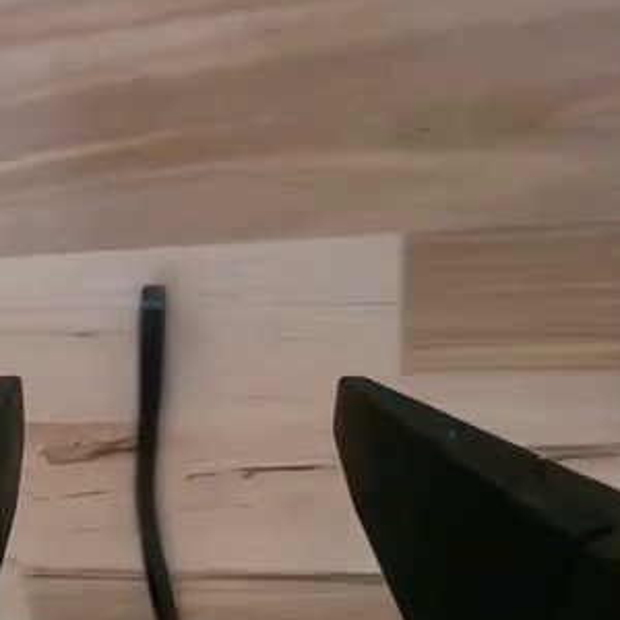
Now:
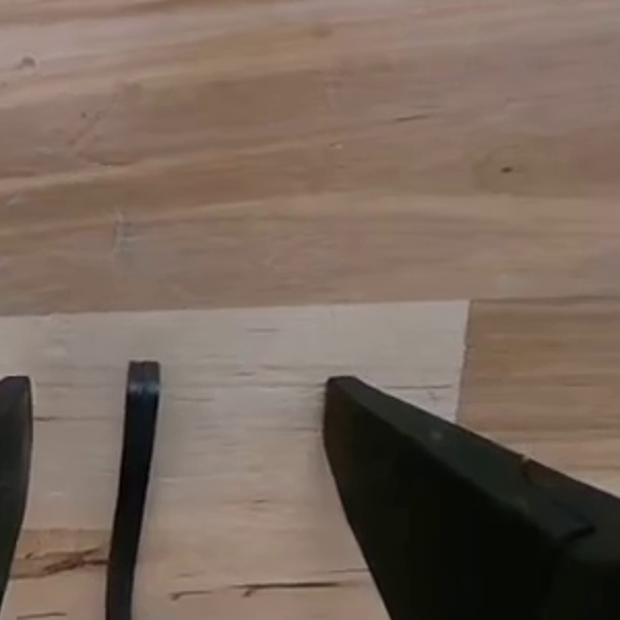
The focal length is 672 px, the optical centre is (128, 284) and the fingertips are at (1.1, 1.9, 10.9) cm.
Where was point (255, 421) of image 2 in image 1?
[245, 332]
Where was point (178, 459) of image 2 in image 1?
[186, 364]
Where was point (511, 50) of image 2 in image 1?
[418, 40]
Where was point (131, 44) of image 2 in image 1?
[131, 49]
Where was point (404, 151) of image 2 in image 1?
[342, 119]
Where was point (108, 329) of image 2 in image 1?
[130, 262]
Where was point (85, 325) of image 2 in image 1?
[114, 259]
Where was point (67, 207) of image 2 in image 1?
[94, 170]
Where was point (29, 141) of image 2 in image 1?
[64, 123]
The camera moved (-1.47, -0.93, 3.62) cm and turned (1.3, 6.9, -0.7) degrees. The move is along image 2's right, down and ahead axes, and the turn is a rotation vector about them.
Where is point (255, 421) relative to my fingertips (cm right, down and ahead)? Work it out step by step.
Same point in image 1: (245, 332)
Lens distortion: small
With the camera's turn undone = (245, 332) rotated by (-1.3, -6.9, 0.7) degrees = (162, 348)
Parallax in x = 162 - 255 = -93 px
Pixels from centre = 162 - 128 = 34 px
Depth = (focal length * move right - pixels from centre * move ahead) / parallax = (672 * (-1.47) - 34 * 3.62) / (-93) = (-987.84 - 123.08) / (-93) = -1110.92 / (-93) = 11.9 cm
Right of the camera = (x - centre x) * depth / focal length = (255 - 128) * 11.9 / 672 = 2.2 cm
Down from the camera = (y - centre y) * depth / focal length = (421 - 284) * 11.9 / 672 = 2.4 cm
Offset = (right, down, depth) - fingertips = (2.2, 2.4, 11.9) - (1.1, 1.9, 10.9) = (1.1, 0.5, 1.0) cm
Between the fingers? maybe
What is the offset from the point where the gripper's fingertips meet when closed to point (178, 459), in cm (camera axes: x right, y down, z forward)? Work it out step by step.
Same point in image 1: (186, 364)
Lens distortion: small
With the camera's turn undone = (186, 364) rotated by (-1.3, -6.9, 0.7) degrees = (104, 379)
Parallax in y = 379 - 459 = -80 px
Pixels from centre = 379 - 284 = 95 px
Depth = (focal length * move down - pixels from centre * move ahead) / parallax = (672 * (-0.93) - 95 * 3.62) / (-80) = (-624.96 - 343.9) / (-80) = -968.86 / (-80) = 12.1 cm
Right of the camera = (x - centre x) * depth / focal length = (178 - 128) * 12.1 / 672 = 0.9 cm
Down from the camera = (y - centre y) * depth / focal length = (459 - 284) * 12.1 / 672 = 3.2 cm
Offset = (right, down, depth) - fingertips = (0.9, 3.2, 12.1) - (1.1, 1.9, 10.9) = (-0.2, 1.3, 1.2) cm
Between the fingers? maybe
